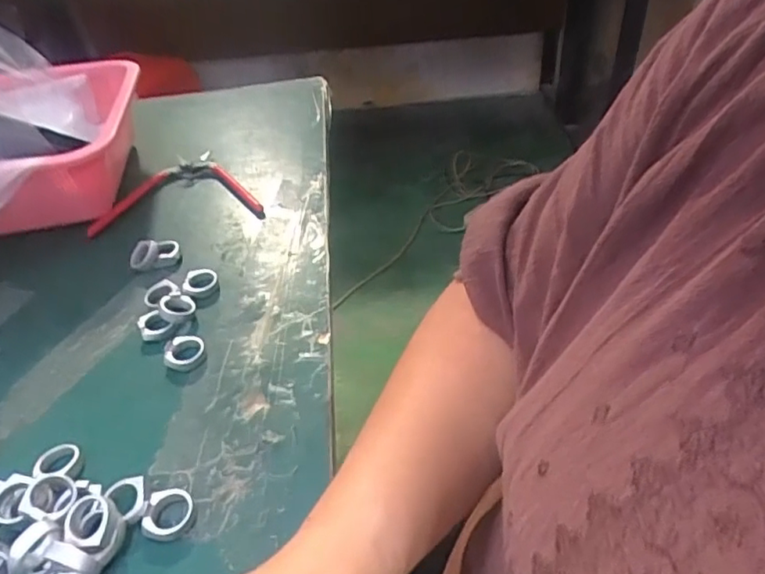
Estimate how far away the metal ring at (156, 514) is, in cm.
31.2
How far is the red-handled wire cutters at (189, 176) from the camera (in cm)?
55.6
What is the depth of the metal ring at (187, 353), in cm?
40.5
